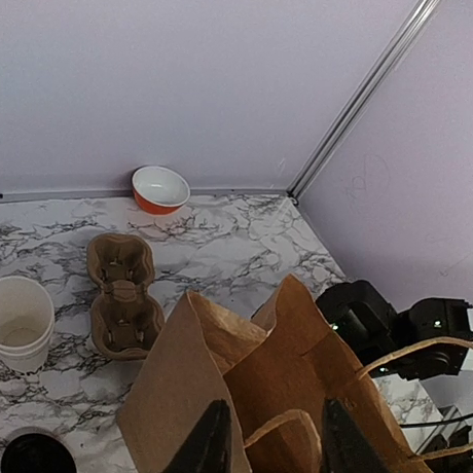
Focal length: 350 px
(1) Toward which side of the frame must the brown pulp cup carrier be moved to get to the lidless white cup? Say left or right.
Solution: Left
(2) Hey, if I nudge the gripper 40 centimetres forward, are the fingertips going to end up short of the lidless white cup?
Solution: No
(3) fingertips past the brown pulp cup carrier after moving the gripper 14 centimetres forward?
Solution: No
